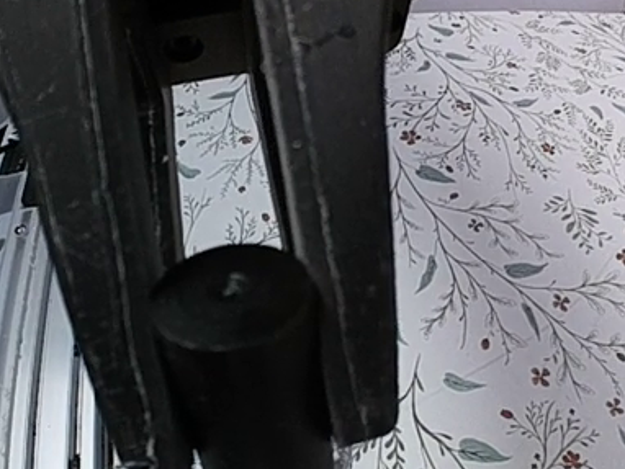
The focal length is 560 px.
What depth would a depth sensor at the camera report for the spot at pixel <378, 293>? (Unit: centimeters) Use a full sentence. The estimated depth of the spot at pixel <378, 293> from the camera is 4.9 cm.
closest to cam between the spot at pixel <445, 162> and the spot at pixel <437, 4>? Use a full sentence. Of the spot at pixel <445, 162> and the spot at pixel <437, 4>, the lower depth value goes to the spot at pixel <445, 162>.
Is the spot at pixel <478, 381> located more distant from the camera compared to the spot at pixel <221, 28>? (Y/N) Y.
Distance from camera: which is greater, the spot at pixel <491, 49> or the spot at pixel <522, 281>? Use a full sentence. Of the spot at pixel <491, 49> and the spot at pixel <522, 281>, the one farther from the camera is the spot at pixel <491, 49>.
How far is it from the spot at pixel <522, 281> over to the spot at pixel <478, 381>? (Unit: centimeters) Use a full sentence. A string stretched from the spot at pixel <522, 281> to the spot at pixel <478, 381> would measure 8.7 cm.
